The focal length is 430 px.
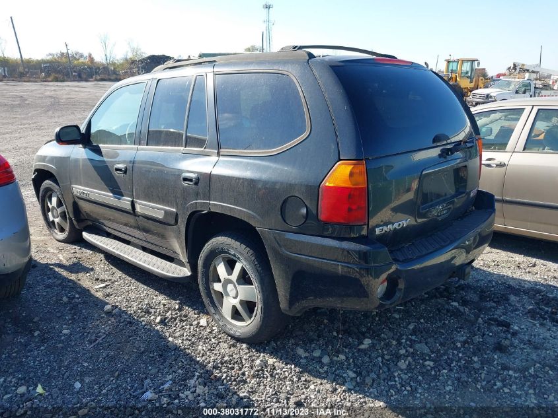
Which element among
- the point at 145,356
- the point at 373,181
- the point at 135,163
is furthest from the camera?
the point at 135,163

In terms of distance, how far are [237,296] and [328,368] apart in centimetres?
79

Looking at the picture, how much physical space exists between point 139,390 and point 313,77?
2.21 metres

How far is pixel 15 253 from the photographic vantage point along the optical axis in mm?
3327

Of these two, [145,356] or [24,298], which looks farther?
[24,298]

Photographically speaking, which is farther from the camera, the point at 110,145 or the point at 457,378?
the point at 110,145

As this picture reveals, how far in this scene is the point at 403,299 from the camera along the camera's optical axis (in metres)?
2.61

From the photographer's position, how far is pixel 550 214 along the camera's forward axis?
4.28m

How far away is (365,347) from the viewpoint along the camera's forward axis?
3067mm

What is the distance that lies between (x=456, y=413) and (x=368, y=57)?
232cm

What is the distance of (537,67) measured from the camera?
25.4 meters

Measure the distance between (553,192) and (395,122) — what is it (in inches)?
99.9

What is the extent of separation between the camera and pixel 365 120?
250 cm

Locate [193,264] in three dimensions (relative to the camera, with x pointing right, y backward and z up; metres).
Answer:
(-0.67, -3.40, -0.44)

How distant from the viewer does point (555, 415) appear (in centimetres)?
242

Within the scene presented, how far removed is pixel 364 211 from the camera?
2.42m

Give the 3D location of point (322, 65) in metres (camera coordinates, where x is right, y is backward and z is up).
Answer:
(0.26, -2.64, 0.88)

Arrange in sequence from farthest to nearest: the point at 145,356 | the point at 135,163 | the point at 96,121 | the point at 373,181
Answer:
the point at 96,121 > the point at 135,163 > the point at 145,356 > the point at 373,181

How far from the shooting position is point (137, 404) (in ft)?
8.50

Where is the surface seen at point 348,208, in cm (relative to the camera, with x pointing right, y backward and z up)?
(38, -241, 0)

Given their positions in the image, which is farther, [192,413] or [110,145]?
[110,145]

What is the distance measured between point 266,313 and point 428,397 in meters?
1.11

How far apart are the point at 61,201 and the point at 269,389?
3.36 metres
